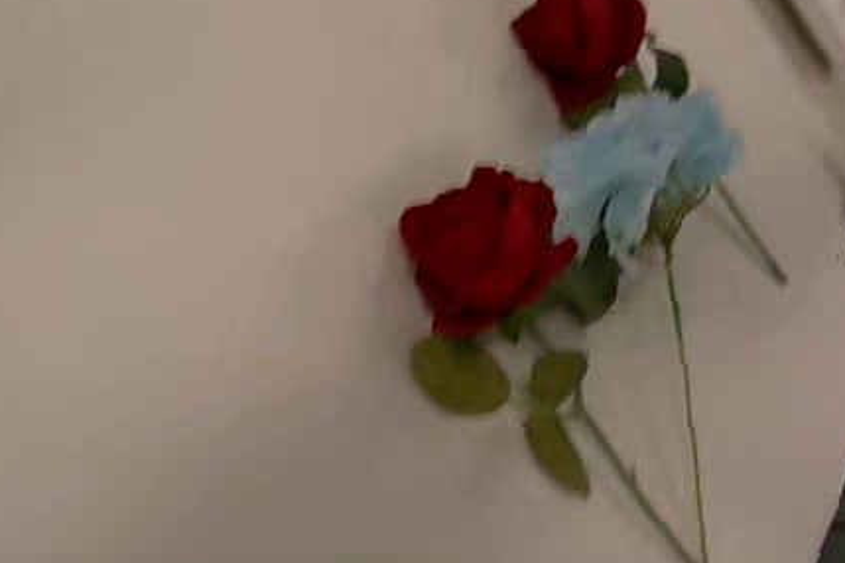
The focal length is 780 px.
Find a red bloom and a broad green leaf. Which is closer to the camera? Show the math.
Red bloom: pixel (487, 250), depth ≈ 37.5 cm
Broad green leaf: pixel (463, 376), depth ≈ 41.6 cm
Comparison: 37.5 < 41.6
Closer: red bloom
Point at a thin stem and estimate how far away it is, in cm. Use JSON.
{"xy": [676, 312], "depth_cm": 54.1}
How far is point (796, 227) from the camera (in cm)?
65.9
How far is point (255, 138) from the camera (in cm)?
39.5
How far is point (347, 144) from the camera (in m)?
0.426
